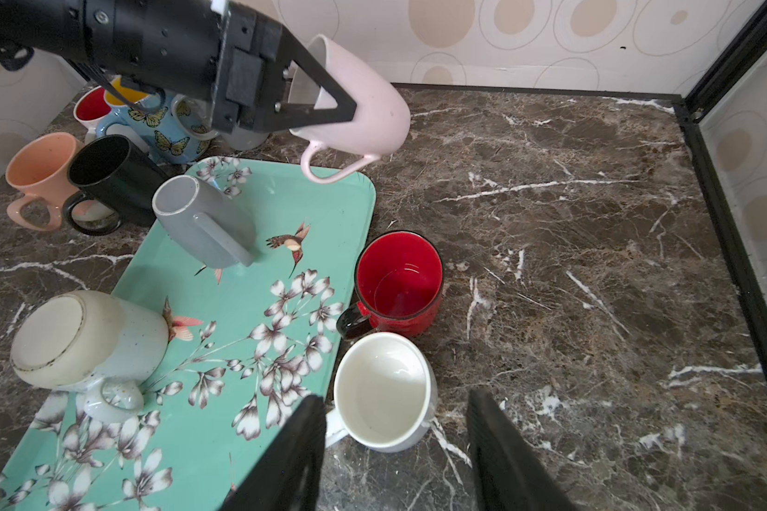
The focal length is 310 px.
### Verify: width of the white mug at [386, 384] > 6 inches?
no

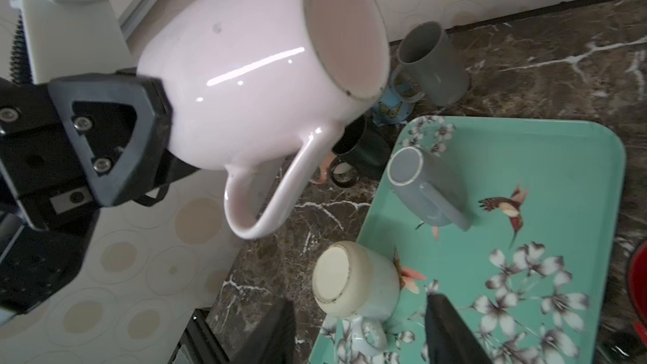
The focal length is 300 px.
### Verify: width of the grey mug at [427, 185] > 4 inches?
no

